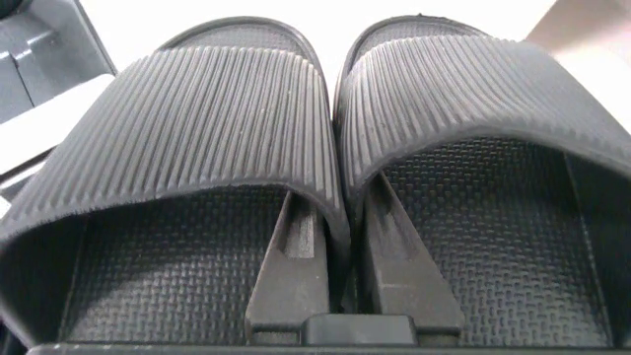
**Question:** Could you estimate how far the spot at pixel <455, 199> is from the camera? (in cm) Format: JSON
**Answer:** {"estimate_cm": 11.1}

